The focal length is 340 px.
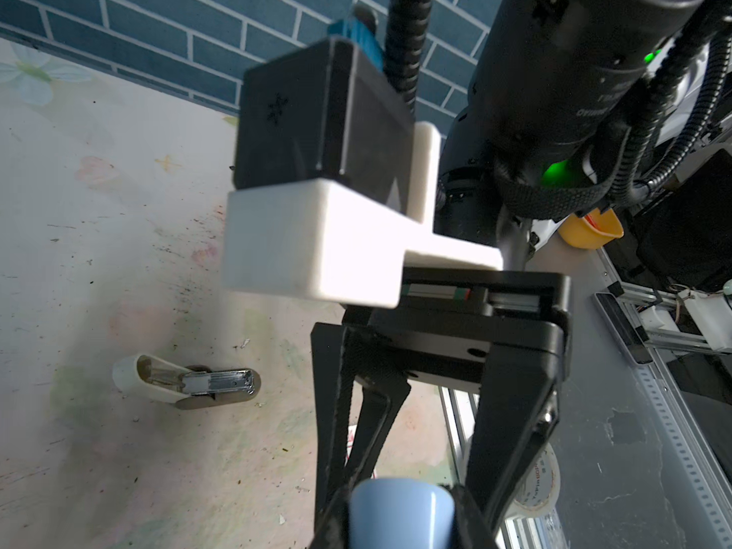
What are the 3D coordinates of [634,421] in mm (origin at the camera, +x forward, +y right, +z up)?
(503, 447, -227)

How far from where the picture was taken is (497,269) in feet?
0.394

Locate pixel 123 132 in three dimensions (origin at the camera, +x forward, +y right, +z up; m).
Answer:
(0.426, -0.269, 0.147)

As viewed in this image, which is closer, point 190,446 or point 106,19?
point 190,446

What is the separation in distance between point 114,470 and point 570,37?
1.159 feet

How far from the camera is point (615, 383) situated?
533 millimetres

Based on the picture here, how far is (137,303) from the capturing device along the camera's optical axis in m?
0.328

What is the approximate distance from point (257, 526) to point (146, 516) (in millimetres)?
77

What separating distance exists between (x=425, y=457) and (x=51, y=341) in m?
0.341

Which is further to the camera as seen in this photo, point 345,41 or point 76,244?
point 76,244

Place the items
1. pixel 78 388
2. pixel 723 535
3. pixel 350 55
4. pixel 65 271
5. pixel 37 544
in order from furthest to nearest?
pixel 723 535 → pixel 65 271 → pixel 78 388 → pixel 37 544 → pixel 350 55

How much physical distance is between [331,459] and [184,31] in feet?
1.835

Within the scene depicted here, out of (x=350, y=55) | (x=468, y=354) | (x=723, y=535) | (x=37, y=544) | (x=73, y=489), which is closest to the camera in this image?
(x=350, y=55)

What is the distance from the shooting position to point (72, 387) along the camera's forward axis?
0.277 meters

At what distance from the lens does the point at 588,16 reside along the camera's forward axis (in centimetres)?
9.8

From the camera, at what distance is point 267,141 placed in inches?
2.71

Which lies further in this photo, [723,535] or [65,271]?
[723,535]

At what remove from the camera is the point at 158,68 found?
0.530 m

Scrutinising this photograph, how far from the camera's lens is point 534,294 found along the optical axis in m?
0.113

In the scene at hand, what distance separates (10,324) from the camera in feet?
0.941

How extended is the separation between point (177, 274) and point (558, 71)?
1.163 feet

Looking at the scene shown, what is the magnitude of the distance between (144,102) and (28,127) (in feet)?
0.383

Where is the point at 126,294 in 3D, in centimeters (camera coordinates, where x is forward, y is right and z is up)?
(32.9, -21.3, -1.8)
